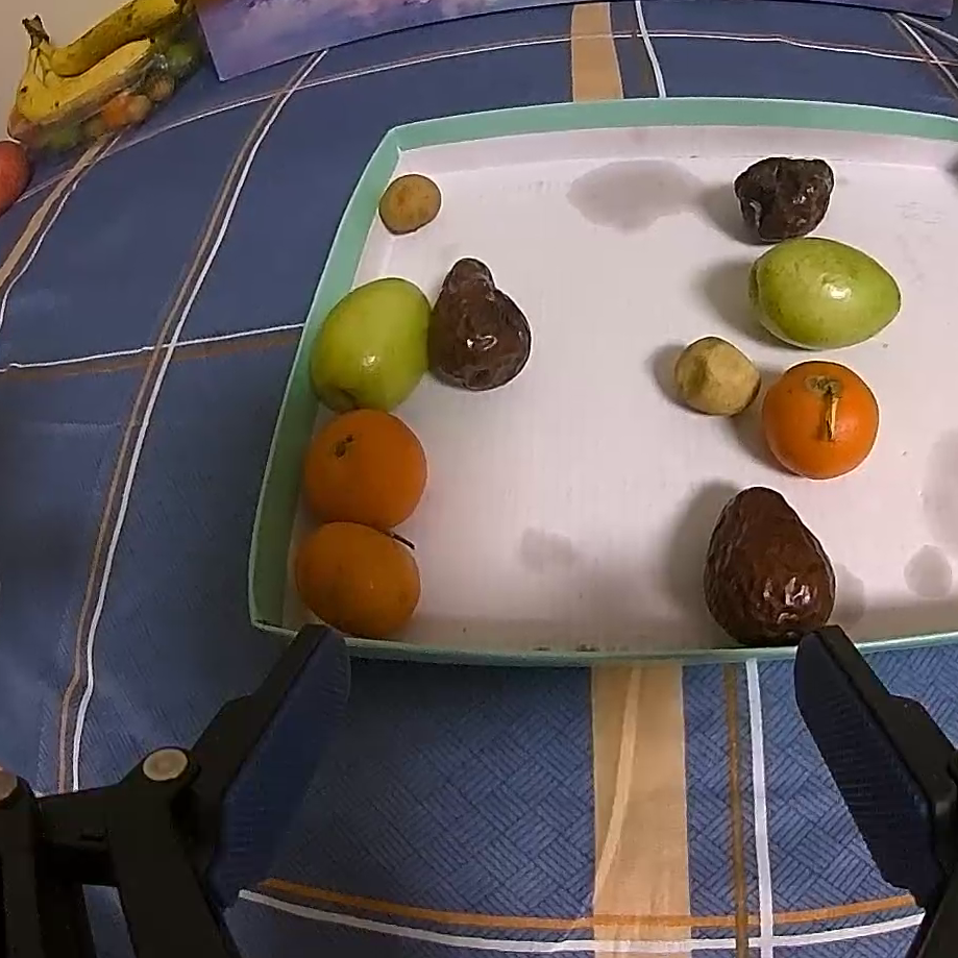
- A curtain drawn sideways across the camera's view hides the dark round fruit at (782,196) sooner than the dark wrinkled avocado. Was it drawn from the right or left?
= right
- Suppose the dark round fruit at (782,196) leans over sideways onto the dark wrinkled avocado. Which side of the dark round fruit at (782,196) should be propped, left or right, camera's view?
= left
